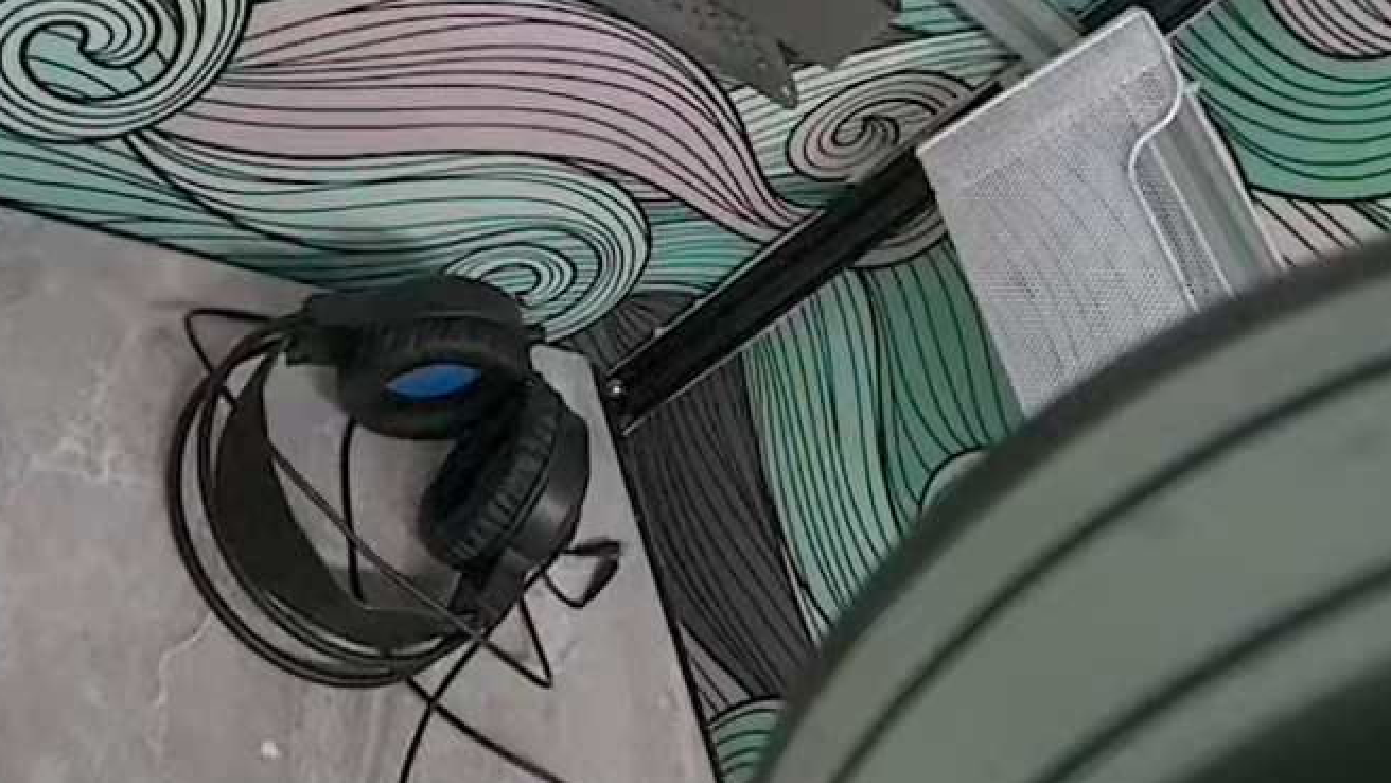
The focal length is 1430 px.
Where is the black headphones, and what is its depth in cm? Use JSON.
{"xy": [420, 355], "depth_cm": 75.4}
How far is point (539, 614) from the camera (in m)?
0.824
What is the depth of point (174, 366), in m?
0.714
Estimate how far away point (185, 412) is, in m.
0.698
